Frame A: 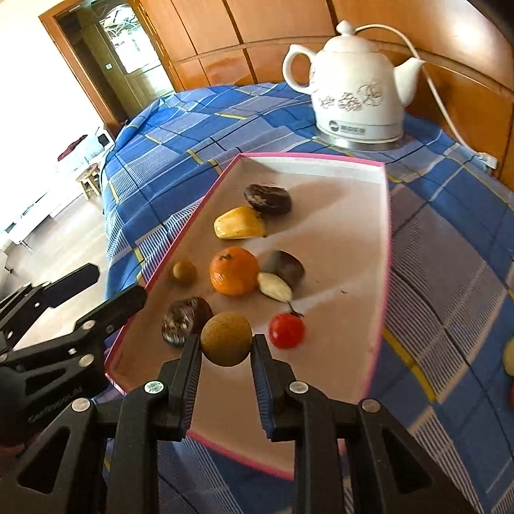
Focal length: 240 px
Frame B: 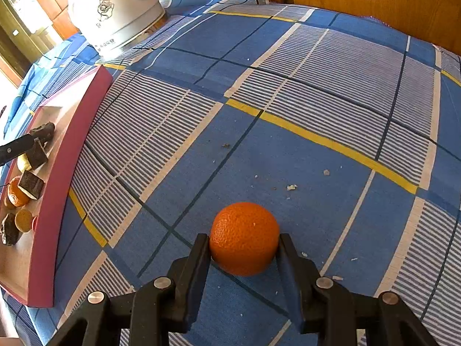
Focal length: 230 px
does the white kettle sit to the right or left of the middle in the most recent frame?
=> left
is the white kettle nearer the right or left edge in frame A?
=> right
